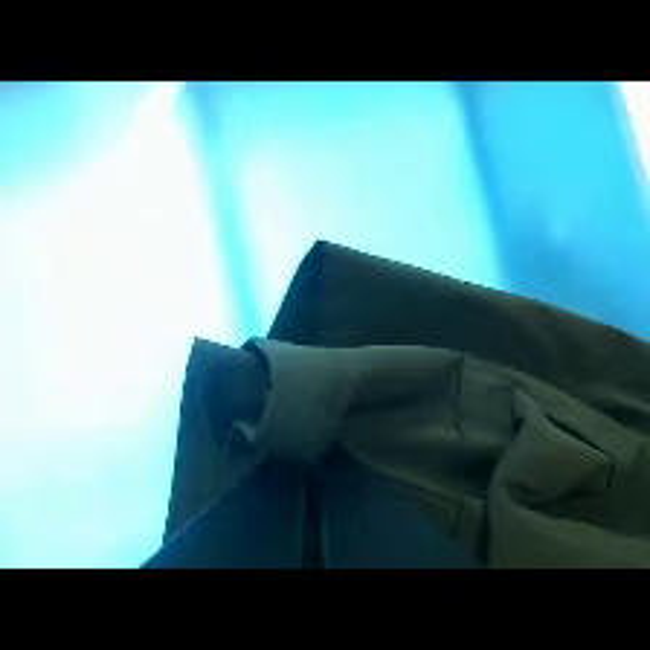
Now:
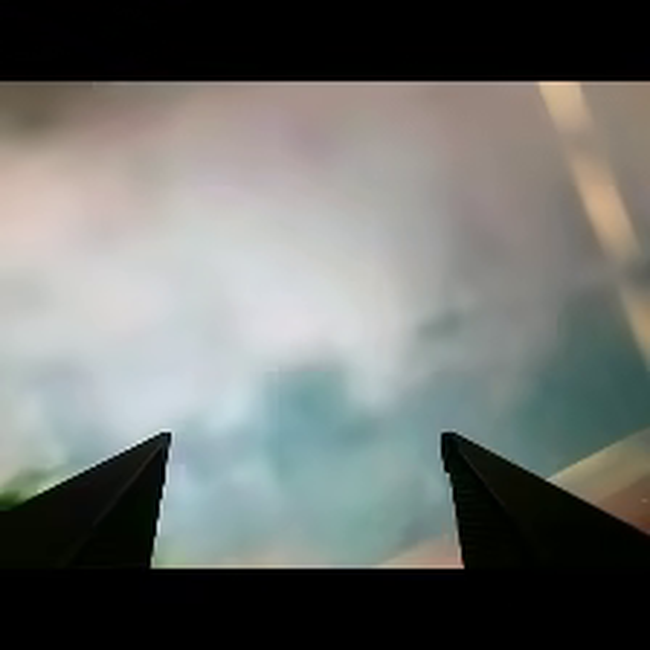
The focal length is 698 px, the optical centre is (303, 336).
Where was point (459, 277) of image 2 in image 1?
out of view
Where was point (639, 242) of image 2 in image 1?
out of view
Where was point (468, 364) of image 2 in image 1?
out of view
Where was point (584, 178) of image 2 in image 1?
out of view
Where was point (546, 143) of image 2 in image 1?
out of view
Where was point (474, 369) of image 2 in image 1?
out of view
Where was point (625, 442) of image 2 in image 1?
out of view
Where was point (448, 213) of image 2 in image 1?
out of view
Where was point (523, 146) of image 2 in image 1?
out of view
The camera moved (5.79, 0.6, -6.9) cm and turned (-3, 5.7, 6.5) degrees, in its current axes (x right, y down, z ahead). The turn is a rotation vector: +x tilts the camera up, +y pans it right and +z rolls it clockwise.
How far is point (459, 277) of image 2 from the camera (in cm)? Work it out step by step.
Match in image 1: out of view, so can't triangulate
Depth ≈ 42.4 cm
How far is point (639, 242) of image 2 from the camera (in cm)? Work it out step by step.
Match in image 1: out of view, so can't triangulate
Depth ≈ 46.1 cm
